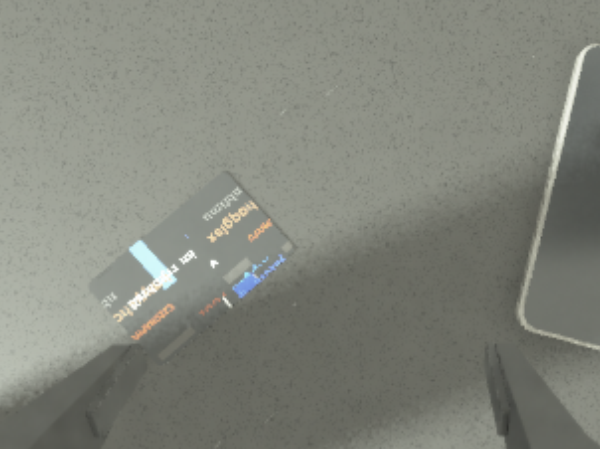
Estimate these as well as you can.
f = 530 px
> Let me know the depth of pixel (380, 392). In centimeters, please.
around 26.3 cm
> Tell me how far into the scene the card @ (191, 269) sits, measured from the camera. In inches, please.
around 10.9 in
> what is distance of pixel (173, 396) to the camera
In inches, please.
around 10.7 in
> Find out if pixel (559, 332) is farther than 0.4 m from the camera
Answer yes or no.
no
